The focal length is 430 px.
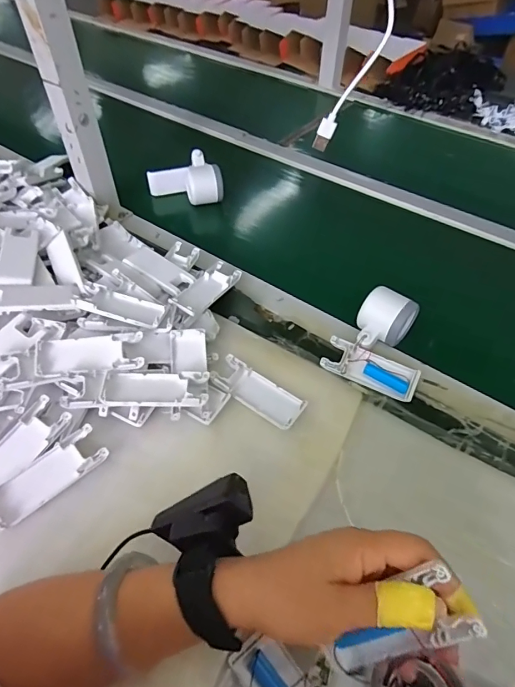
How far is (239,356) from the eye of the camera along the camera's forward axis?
484mm

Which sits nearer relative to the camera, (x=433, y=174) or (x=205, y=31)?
(x=433, y=174)

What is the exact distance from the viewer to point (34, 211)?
1.957ft

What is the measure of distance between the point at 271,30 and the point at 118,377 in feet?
3.783

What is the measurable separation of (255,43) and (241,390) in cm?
113.4

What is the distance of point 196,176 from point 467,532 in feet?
1.997

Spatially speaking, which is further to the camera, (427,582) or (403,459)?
(403,459)

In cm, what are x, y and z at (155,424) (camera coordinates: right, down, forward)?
(-10.5, 8.3, 43.7)

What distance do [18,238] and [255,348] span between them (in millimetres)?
325

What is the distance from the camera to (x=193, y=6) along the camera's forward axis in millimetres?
1278

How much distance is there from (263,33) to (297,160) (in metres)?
0.584

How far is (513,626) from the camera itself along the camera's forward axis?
1.110 feet

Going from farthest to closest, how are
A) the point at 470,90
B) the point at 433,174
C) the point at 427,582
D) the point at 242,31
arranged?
1. the point at 242,31
2. the point at 470,90
3. the point at 433,174
4. the point at 427,582

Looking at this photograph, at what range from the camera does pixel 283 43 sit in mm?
1132

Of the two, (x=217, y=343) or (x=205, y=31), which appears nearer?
(x=217, y=343)

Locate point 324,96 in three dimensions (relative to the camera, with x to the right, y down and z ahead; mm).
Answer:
(163, -598, 1032)

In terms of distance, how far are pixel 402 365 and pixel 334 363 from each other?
2.95 inches

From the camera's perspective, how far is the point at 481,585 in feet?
1.169

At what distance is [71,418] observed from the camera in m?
0.426

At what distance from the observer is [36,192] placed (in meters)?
0.633

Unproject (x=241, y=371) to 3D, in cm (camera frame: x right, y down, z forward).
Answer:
(-1.8, 3.1, 46.8)

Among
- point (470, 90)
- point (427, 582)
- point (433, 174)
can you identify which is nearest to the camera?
point (427, 582)

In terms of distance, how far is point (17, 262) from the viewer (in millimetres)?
506
